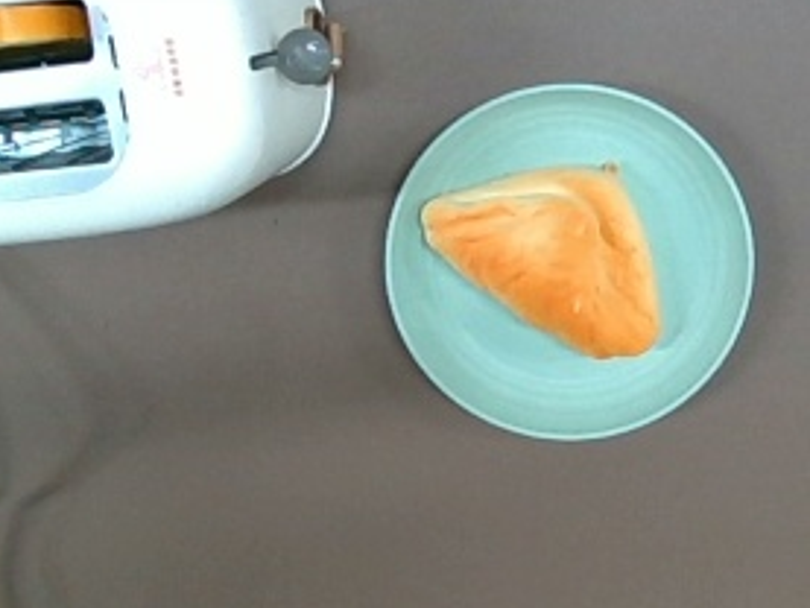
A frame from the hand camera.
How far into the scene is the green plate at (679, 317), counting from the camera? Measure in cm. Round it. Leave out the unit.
63
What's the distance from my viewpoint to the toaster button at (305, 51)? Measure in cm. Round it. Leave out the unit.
48
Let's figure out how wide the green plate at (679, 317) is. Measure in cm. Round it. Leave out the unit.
20
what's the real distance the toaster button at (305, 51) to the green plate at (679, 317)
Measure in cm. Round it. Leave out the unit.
26
